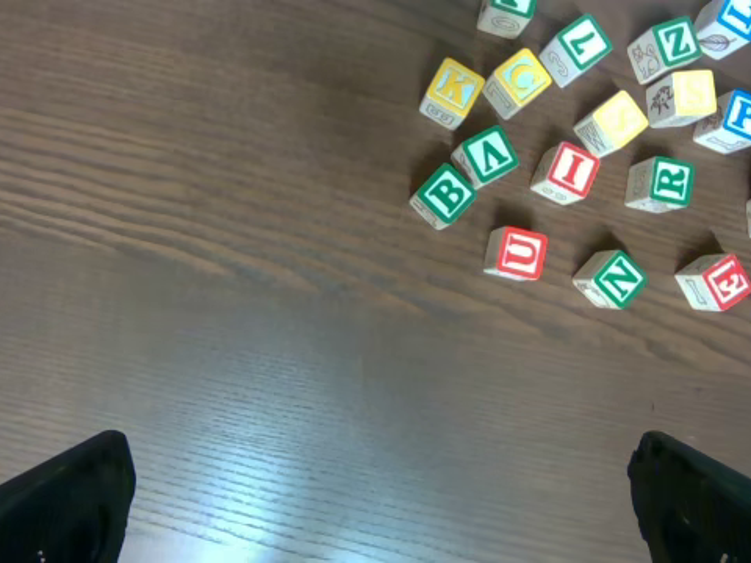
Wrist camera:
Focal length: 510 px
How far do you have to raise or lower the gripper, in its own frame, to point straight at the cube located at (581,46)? up 2.6 inches
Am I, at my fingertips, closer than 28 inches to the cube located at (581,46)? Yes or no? yes
